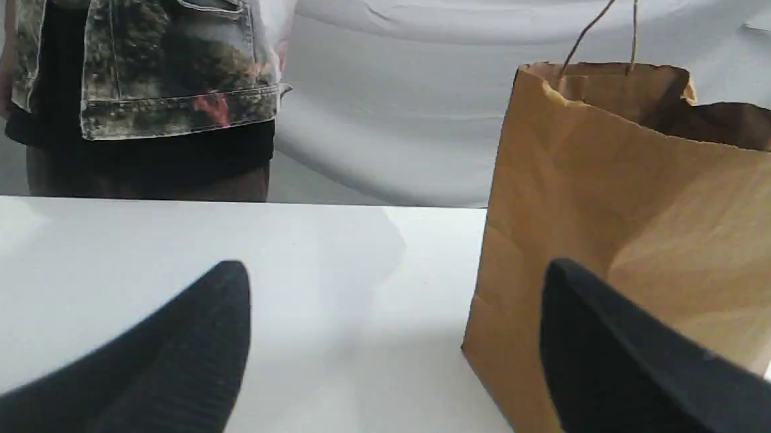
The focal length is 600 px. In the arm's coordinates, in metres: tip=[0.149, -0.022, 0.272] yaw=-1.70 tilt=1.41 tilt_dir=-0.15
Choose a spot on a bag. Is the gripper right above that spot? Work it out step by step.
Bag: at (647, 190)
Going straight down, the gripper lands: below the image
Offset right in the image: about 0.160 m
Offset up in the image: about 0.202 m
Image right, in the arm's axes = (cos(yaw), sin(yaw)) = (cos(-1.70), sin(-1.70)) = (-0.129, -0.992)
Image up, in the arm's axes = (-sin(yaw), cos(yaw)) = (0.992, -0.129)
Move = offset right * image right + offset up * image up = 0.160 * (-0.129, -0.992) + 0.202 * (0.992, -0.129) = (0.180, -0.185) m
New position = tip + move = (0.149, -0.022) + (0.180, -0.185) = (0.329, -0.207) m
Length of the move = sqrt(0.180^2 + (-0.185)^2) = 0.258 m
Lined up (within 0.02 m)? 0.258 >= 0.02, so no
